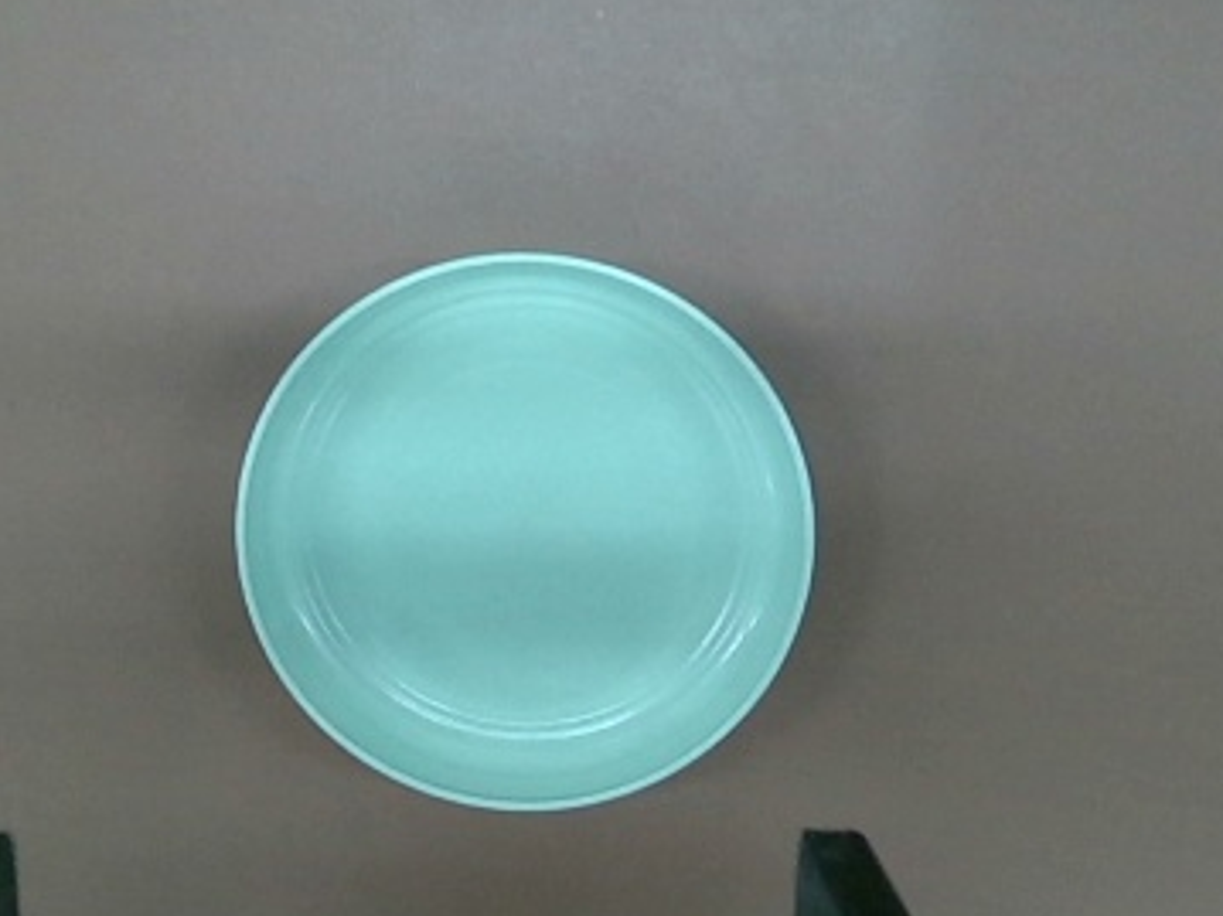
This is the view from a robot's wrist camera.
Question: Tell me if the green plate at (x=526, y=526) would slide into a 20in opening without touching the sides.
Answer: Yes

